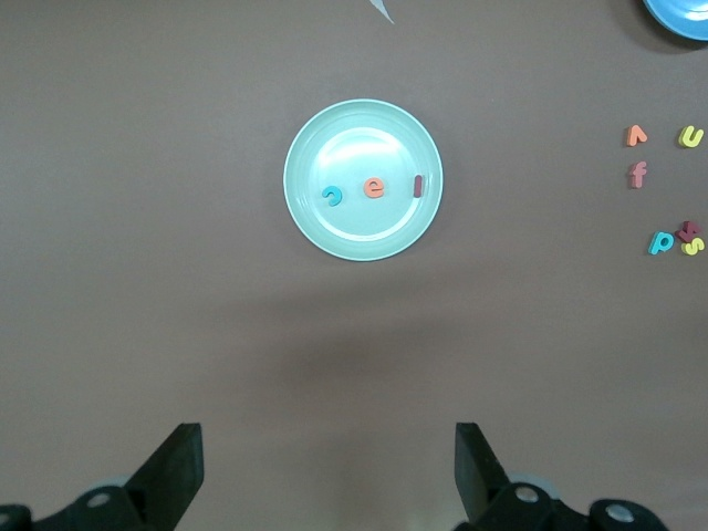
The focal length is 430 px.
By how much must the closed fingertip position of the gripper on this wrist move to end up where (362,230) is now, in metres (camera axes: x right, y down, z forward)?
(0.017, -0.114, 0.395)

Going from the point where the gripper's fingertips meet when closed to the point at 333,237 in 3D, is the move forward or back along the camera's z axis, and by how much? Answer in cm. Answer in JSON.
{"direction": "forward", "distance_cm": 39.1}

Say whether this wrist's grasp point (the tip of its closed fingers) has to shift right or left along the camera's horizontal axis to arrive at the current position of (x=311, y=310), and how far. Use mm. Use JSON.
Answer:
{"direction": "left", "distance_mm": 52}

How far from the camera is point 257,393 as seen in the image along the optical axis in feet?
1.980

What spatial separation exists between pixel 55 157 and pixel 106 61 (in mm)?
138

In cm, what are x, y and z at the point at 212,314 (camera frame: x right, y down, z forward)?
(-19.7, 6.0, 58.2)

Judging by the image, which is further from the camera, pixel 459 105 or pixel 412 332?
pixel 412 332

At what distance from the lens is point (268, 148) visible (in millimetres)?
546

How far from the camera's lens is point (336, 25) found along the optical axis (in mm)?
522

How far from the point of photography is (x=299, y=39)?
52.3 cm

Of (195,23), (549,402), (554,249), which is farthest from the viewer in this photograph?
(549,402)

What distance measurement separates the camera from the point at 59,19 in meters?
0.514

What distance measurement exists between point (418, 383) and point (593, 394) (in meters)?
0.255

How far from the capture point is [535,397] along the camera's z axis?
612 mm

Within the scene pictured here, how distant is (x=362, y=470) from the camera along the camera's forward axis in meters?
0.628

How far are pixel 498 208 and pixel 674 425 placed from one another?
1.383 feet

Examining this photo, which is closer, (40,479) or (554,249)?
(554,249)

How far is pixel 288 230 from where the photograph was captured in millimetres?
565

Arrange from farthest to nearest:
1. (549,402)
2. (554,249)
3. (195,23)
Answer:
1. (549,402)
2. (554,249)
3. (195,23)

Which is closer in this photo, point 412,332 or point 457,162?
point 457,162

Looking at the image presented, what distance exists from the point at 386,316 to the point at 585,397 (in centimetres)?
31.5

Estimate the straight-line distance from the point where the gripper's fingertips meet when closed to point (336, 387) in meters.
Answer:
0.452

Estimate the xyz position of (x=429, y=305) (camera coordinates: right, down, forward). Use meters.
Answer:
(0.099, 0.048, 0.586)

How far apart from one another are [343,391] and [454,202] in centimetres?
30.0

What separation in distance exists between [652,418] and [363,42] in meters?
0.662

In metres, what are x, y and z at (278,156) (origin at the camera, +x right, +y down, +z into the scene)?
(-0.101, -0.146, 0.548)

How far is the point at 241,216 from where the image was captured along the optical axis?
560mm
